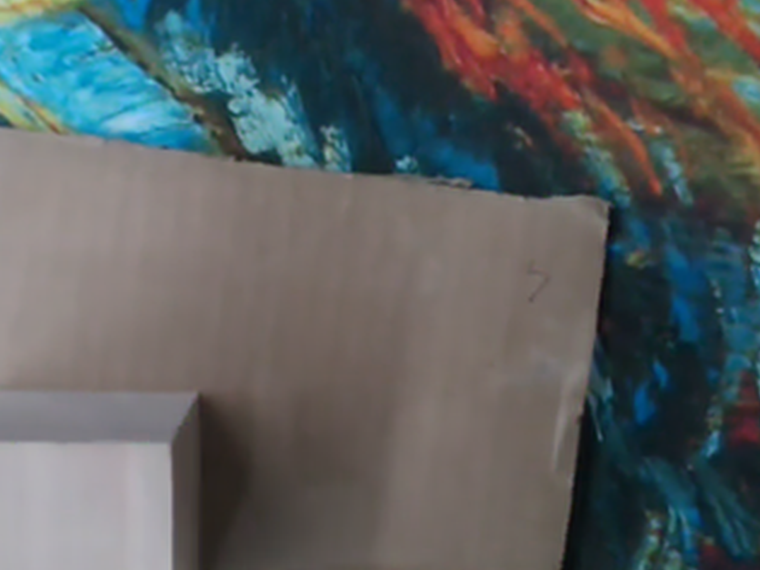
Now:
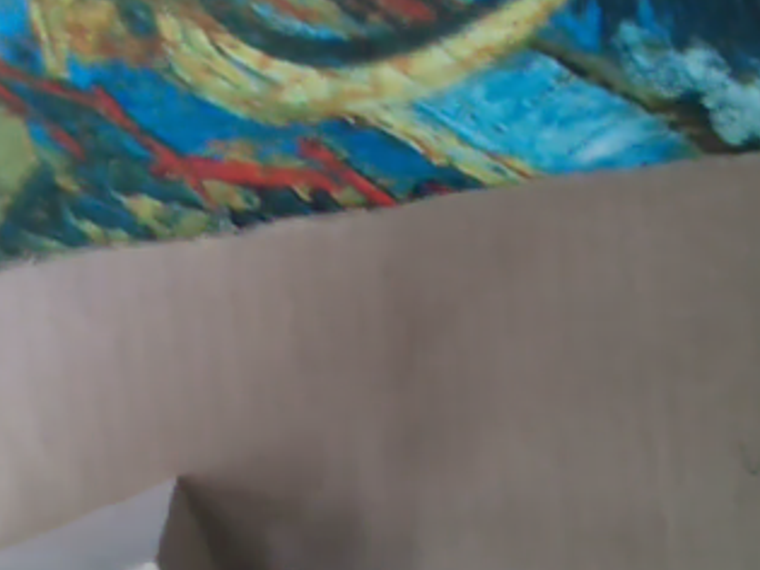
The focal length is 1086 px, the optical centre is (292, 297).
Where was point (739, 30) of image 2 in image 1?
[277, 47]
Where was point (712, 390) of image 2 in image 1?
[179, 376]
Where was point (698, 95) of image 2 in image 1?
[225, 97]
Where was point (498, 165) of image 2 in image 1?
[29, 111]
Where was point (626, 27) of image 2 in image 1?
[171, 17]
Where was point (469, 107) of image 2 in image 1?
[12, 50]
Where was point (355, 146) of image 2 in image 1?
out of view
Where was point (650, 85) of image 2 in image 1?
[182, 76]
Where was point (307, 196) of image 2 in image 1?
out of view
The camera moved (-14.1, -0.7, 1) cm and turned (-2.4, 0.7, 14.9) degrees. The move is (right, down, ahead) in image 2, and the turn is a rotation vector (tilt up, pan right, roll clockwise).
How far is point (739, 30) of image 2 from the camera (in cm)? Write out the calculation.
In image 1: (277, 47)
Lens distortion: small
With the camera's turn undone = (277, 47) rotated by (2.4, -0.7, -14.9) degrees = (193, 13)
Disparity in x = 193 − 739 = -546 px
Pixels from centre = 193 − 292 = -99 px
Depth = (focal length × move right − pixels from centre × move ahead) ÷ disparity = (1086 × (-14.1) − (-99) × 1) ÷ (-546) = (-15312.6 − (-99)) ÷ (-546) = -15213.6 ÷ (-546) = 27.9 cm
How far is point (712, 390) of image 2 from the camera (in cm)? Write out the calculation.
In image 1: (179, 376)
Lens distortion: small
With the camera's turn undone = (179, 376) rotated by (2.4, -0.7, -14.9) degrees = (184, 359)
Disparity in x = 184 − 712 = -528 px
Pixels from centre = 184 − 292 = -108 px
Depth = (focal length × move right − pixels from centre × move ahead) ÷ disparity = (1086 × (-14.1) − (-108) × 1) ÷ (-528) = (-15312.6 − (-108)) ÷ (-528) = -15204.6 ÷ (-528) = 28.8 cm
